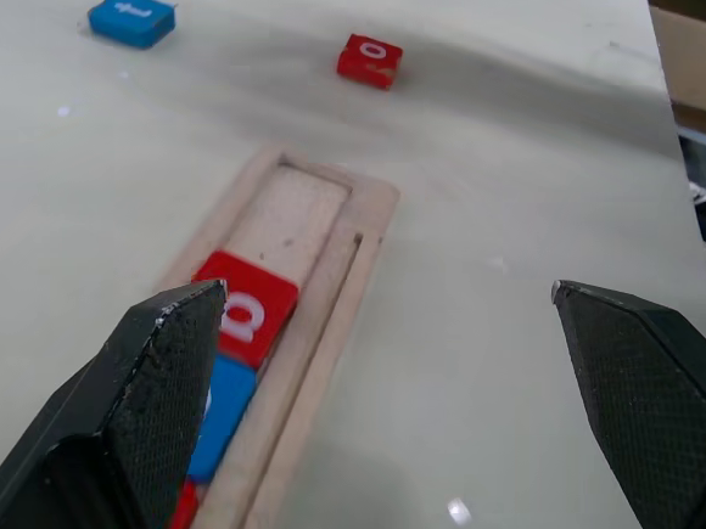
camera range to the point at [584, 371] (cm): 8.9
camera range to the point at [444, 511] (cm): 12.7
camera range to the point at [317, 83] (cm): 24.1
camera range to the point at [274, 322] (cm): 14.4
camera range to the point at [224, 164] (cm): 19.3
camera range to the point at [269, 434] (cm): 12.7
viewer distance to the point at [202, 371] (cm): 8.8
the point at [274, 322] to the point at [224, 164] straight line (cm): 8.1
